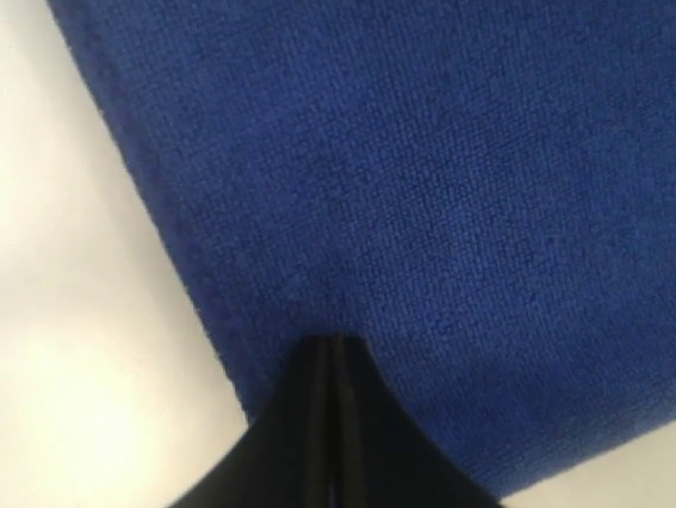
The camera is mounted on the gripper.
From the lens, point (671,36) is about 12 cm away.
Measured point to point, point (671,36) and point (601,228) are 4 cm apart.
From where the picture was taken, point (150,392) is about 12 cm away.
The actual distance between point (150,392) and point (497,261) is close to 8 cm.
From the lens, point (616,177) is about 13 cm away.
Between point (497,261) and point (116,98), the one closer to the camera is point (116,98).
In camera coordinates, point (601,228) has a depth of 13 cm.
